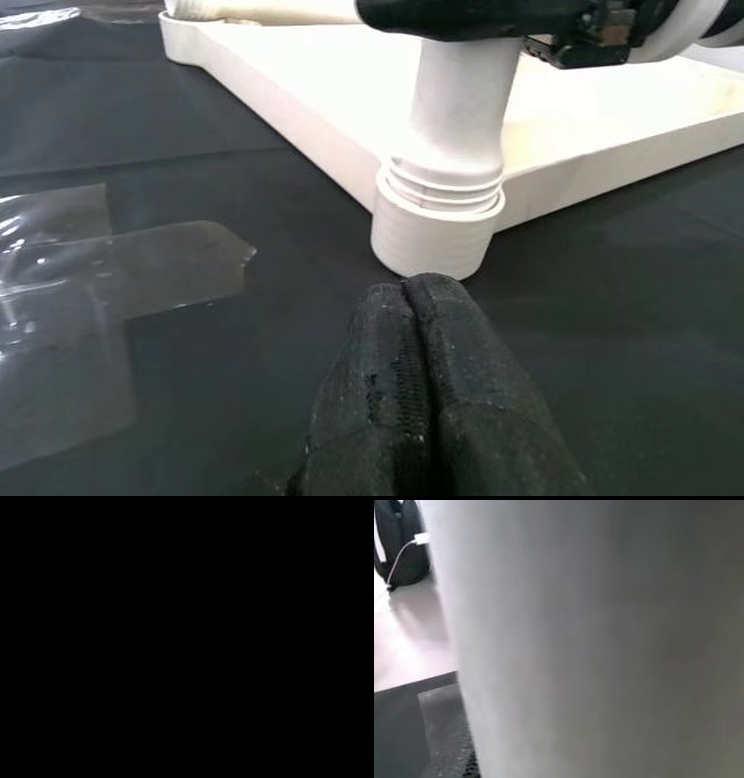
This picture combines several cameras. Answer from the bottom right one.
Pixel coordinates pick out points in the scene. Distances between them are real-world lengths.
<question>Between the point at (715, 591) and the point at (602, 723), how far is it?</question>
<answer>0.8 inches</answer>
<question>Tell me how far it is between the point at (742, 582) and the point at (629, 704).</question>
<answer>0.7 inches</answer>
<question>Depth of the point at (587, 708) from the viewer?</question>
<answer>1.9 inches</answer>
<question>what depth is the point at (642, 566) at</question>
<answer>1.6 inches</answer>
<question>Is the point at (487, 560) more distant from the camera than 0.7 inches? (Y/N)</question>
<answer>Y</answer>
